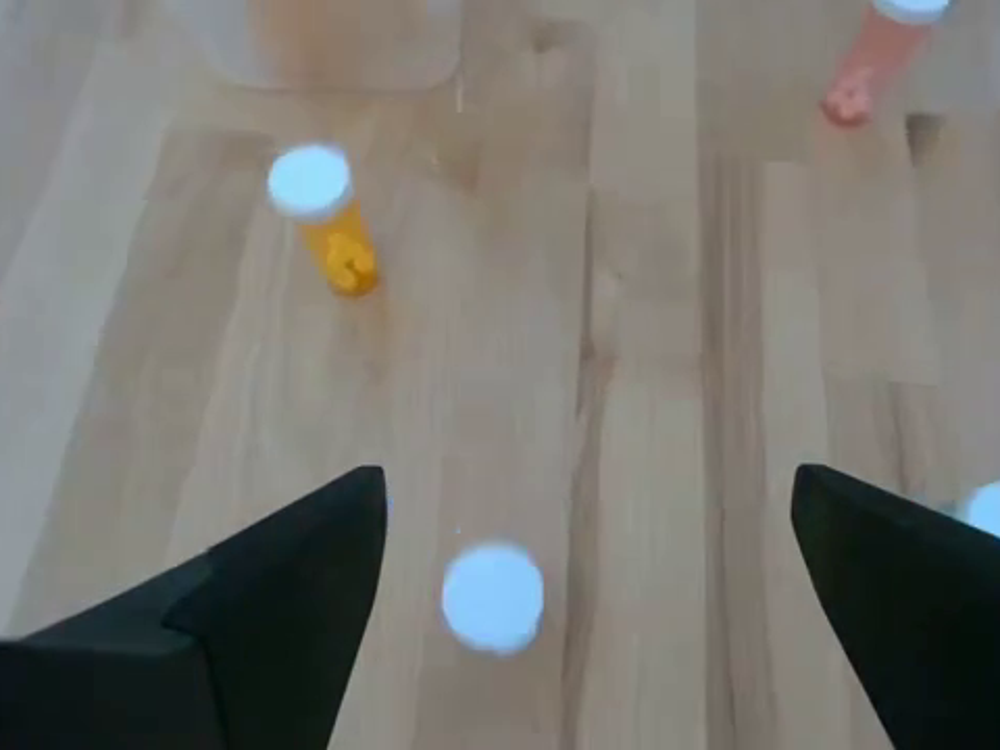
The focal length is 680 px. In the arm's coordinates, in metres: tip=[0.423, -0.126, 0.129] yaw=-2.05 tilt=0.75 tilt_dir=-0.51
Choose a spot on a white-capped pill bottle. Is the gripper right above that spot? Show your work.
White-capped pill bottle: at (488, 596)
Where the gripper would land: (552, 585)
Gap right in the picture ≈ -0.020 m
Gap up in the picture ≈ -0.009 m
Picture right, in the arm's axes = (cos(yaw), sin(yaw)) = (cos(-2.05), sin(-2.05)) = (-0.461, -0.887)
Picture up, in the arm's axes = (-sin(yaw), cos(yaw)) = (0.887, -0.461)
Move = gap right × picture right + gap up × picture up = -0.020 × (-0.461, -0.887) + (-0.009) × (0.887, -0.461) = (0.001, 0.022) m
New position = tip + move = (0.423, -0.126) + (0.001, 0.022) = (0.424, -0.104) m
Length of the move = √(0.001² + 0.022²) = 0.022 m
Lined up (within 0.02 m)? 0.022 ≥ 0.02, so no
